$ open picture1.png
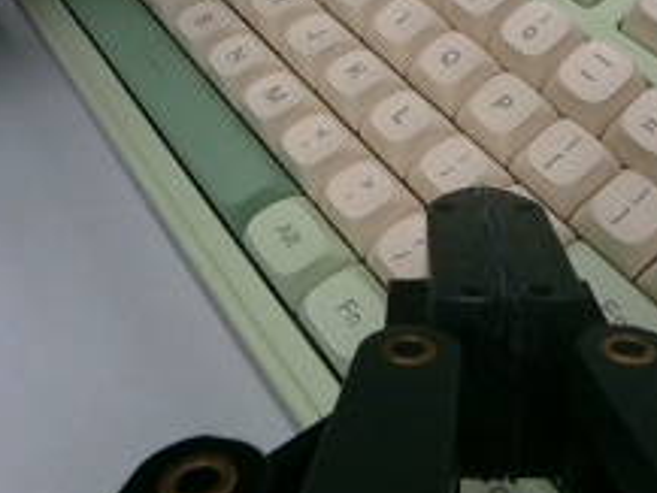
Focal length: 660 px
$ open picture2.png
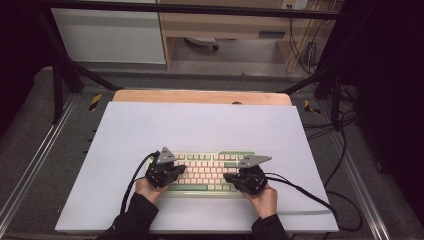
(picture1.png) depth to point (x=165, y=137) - 6.8 inches
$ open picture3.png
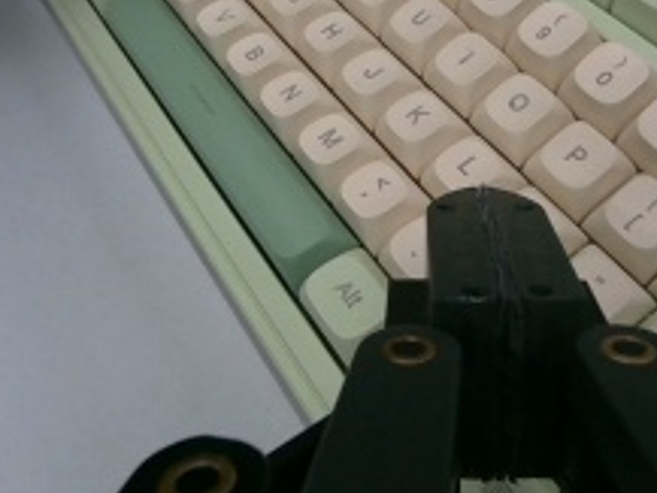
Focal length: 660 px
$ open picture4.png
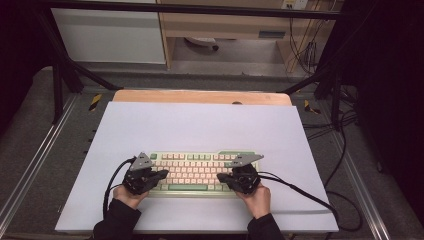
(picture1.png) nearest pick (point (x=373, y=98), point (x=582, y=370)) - Point (x=582, y=370)
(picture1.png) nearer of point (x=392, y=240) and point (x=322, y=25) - Point (x=392, y=240)
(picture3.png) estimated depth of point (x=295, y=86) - 6.6 inches
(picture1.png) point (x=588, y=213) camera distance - 5.1 inches
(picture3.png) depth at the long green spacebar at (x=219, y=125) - 6.6 inches
